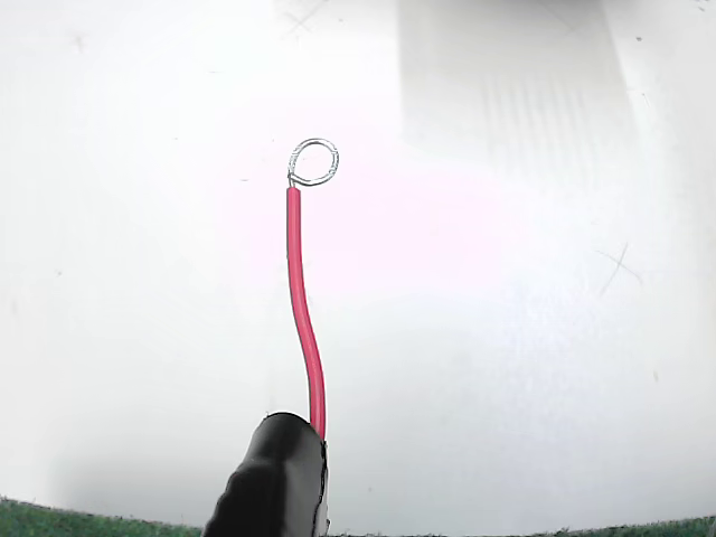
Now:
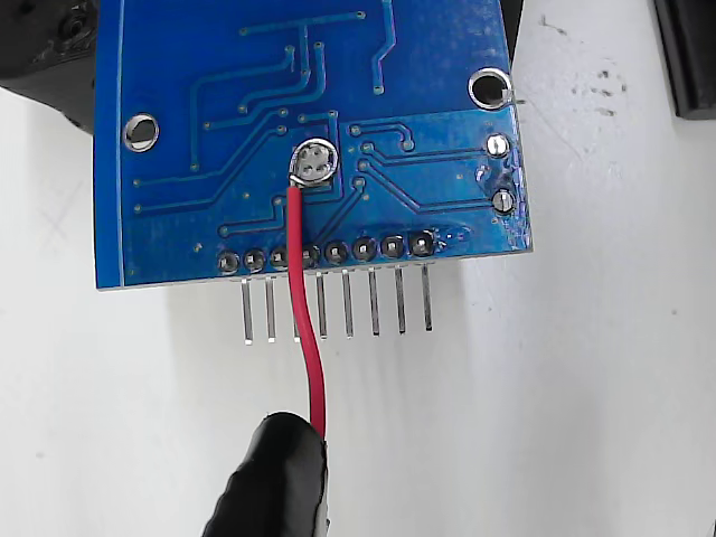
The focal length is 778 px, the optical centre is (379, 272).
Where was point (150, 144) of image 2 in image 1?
out of view
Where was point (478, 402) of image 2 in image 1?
[642, 148]
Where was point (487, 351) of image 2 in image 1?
[644, 118]
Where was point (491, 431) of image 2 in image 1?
[654, 168]
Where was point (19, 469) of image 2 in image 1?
[215, 193]
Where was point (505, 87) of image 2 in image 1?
out of view
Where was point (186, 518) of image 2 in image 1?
[395, 225]
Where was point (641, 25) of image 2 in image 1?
out of view
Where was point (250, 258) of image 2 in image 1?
out of view
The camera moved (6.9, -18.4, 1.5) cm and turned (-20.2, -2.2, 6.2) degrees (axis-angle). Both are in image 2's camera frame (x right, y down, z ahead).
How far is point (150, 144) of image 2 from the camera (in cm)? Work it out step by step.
In image 1: out of view, so can't triangulate
Estimated depth ~ 14.9 cm
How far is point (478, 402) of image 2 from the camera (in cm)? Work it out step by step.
In image 1: (642, 148)
Lens distortion: too large to triangulate
Estimated depth ~ 21.7 cm
